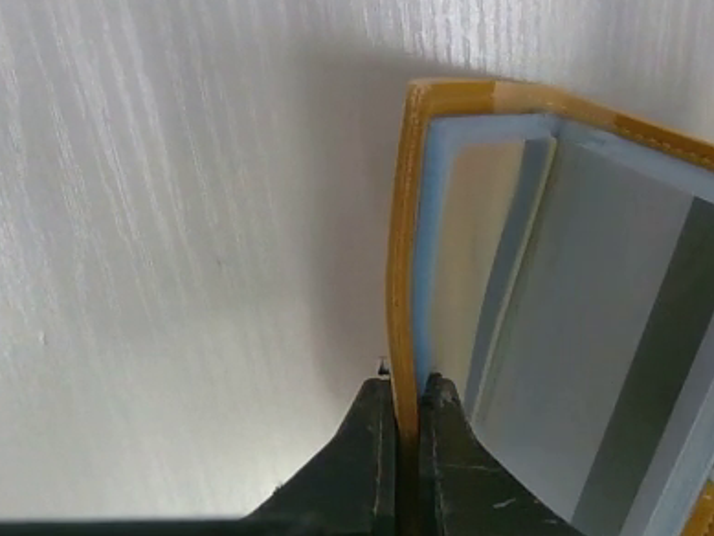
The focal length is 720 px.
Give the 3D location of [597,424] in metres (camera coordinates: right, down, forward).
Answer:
(0.051, 0.033, 0.147)

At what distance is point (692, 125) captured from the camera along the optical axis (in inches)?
6.99

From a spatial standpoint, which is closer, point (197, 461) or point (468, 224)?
point (468, 224)

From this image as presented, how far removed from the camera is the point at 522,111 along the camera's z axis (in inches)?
5.75

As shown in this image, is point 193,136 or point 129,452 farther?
point 129,452

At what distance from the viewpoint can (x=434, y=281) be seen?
0.442ft

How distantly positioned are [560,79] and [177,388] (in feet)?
0.377

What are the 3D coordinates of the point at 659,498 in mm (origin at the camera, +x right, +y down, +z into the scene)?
(61, 47, 139)

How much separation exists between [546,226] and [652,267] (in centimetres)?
2.5

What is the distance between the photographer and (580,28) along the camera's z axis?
0.527ft

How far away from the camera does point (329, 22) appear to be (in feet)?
0.485

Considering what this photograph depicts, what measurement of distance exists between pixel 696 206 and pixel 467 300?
48 millimetres

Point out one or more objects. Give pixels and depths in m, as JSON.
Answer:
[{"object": "grey card", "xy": [619, 342], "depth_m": 0.143}]

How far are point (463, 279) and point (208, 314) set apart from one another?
0.196 feet

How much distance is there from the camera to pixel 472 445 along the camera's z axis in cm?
10.3

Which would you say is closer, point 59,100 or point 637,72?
point 59,100

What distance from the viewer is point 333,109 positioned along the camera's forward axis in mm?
155

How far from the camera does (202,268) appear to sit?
162mm
